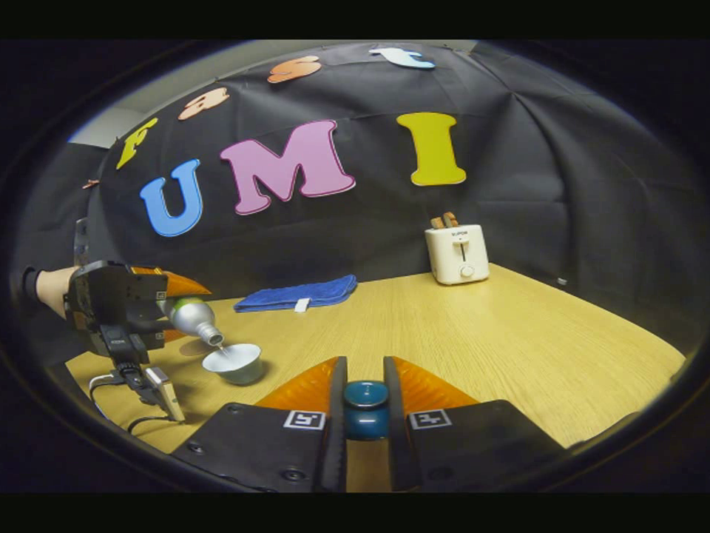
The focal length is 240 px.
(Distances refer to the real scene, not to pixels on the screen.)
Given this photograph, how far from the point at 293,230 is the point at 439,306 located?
18.28 inches

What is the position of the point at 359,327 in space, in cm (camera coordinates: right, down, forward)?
(0.8, 12.2, 40.2)

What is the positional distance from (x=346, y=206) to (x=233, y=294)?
0.539m

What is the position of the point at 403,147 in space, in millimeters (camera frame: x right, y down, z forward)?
(123, -353, 531)

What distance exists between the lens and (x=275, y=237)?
670mm

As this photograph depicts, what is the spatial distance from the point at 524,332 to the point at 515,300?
12.7 cm

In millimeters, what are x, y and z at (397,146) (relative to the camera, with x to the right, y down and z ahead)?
(107, -356, 530)

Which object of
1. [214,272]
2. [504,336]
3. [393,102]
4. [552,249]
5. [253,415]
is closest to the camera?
[253,415]

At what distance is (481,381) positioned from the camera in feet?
0.604

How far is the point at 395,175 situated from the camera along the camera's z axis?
1.879 feet

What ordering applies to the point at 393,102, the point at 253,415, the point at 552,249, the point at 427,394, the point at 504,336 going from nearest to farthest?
the point at 253,415
the point at 427,394
the point at 504,336
the point at 393,102
the point at 552,249

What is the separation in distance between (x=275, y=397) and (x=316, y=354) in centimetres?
25.5

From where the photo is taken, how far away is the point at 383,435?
75mm

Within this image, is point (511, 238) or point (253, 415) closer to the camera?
point (253, 415)

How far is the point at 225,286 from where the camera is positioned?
0.760 m

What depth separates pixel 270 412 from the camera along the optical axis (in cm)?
6.4

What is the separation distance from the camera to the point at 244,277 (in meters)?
0.738

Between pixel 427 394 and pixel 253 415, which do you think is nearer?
pixel 253 415

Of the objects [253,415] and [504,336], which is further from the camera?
[504,336]

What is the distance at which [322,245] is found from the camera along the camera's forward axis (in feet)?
2.221

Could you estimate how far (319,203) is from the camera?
2.031 ft

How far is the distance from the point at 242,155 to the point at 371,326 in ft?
2.004

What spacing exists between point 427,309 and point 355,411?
36.4 centimetres
